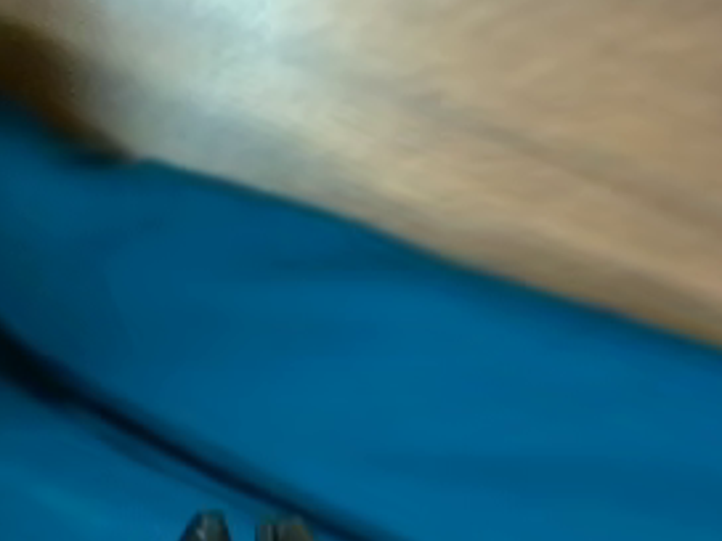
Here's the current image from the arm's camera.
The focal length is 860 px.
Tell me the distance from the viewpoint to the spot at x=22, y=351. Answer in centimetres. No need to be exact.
About 29 centimetres
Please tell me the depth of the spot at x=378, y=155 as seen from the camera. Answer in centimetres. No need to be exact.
About 25 centimetres
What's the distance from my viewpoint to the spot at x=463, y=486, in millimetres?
About 248 millimetres
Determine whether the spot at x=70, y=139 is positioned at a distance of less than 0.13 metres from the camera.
No
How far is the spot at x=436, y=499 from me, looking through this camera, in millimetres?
About 250 millimetres
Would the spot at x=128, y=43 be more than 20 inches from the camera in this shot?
No
